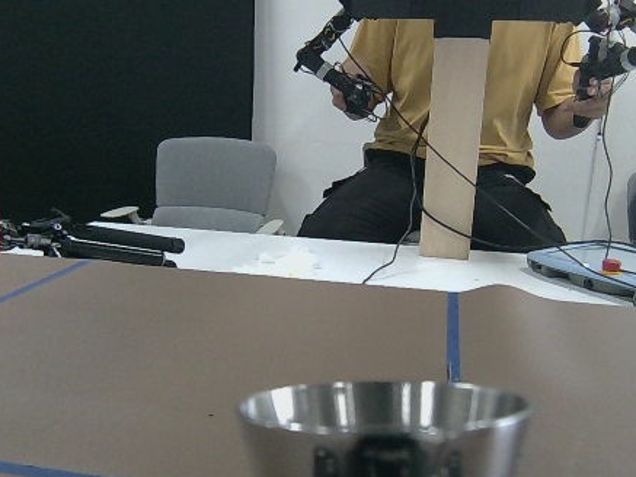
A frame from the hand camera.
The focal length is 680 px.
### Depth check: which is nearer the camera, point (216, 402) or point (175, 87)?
point (216, 402)

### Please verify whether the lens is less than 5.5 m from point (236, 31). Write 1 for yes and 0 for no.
1

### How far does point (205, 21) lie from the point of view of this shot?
approximately 2.38 m

